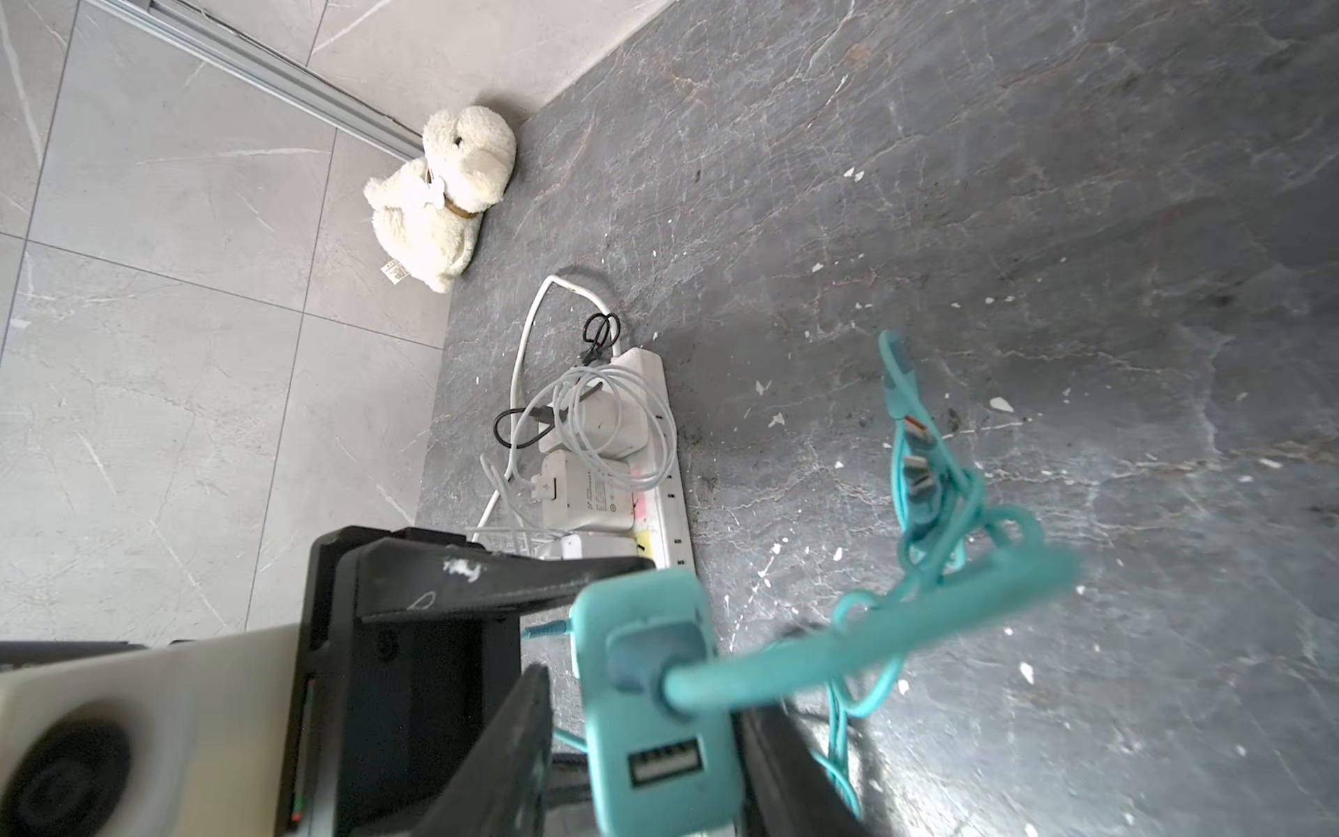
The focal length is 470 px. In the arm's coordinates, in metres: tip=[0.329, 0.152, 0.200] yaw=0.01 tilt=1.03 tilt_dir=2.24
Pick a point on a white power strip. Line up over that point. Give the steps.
White power strip: pixel (662, 538)
Spot straight below the gripper: (635, 685)
Offset right in the image ≈ -0.141 m (measured parallel to the ground, though from here the point appears right of the landing spot)
Offset up in the image ≈ 0.036 m
Image right, in the arm's axes = (cos(yaw), sin(yaw)) = (cos(0.01), sin(0.01)) = (1.000, 0.010)
Image up, in the arm's axes = (-sin(yaw), cos(yaw)) = (-0.010, 1.000)
Move = offset right * image right + offset up * image up = -0.141 * (1.000, 0.010) + 0.036 * (-0.010, 1.000) = (-0.141, 0.035) m
Target = tip + move = (0.329, 0.152) + (-0.141, 0.035) = (0.188, 0.187) m
Length of the move = sqrt((-0.141)^2 + 0.035^2) = 0.145 m
Lined up to begin with (within 0.02 m)? 0.145 >= 0.02, so no
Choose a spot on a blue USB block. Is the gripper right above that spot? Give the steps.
Blue USB block: pixel (667, 777)
Spot straight below the gripper: (635, 685)
Offset right in the image ≈ 0.012 m
Offset up in the image ≈ -0.010 m
Image right, in the arm's axes = (cos(yaw), sin(yaw)) = (cos(0.01), sin(0.01)) = (1.000, 0.010)
Image up, in the arm's axes = (-sin(yaw), cos(yaw)) = (-0.010, 1.000)
Move = offset right * image right + offset up * image up = 0.012 * (1.000, 0.010) + (-0.010) * (-0.010, 1.000) = (0.012, -0.010) m
Target = tip + move = (0.329, 0.152) + (0.012, -0.010) = (0.341, 0.142) m
Length of the move = sqrt(0.012^2 + (-0.010)^2) = 0.016 m
Lined up (within 0.02 m)? 0.016 < 0.02, so yes
